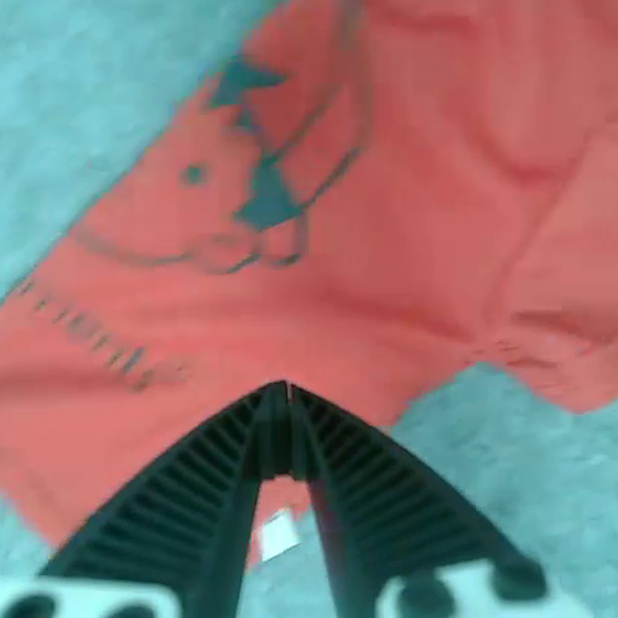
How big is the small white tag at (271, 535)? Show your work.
Actual size: about 1.6 cm
Edges: (259, 542), (294, 525)
Size in the image = sqrt((294 - 259)^2 + (542 - 525)^2) = 39 px
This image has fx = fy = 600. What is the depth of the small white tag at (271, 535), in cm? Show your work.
Depth = focal length * actual size / size in the image = 600 * 1.6 / 39 = 24.6 cm
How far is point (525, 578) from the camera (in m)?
0.076
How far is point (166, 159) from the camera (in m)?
0.237
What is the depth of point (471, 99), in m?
0.215
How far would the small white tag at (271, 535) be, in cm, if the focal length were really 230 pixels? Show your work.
Depth = focal length * actual size / size in the image = 230 * 1.6 / 39 = 9.4 cm
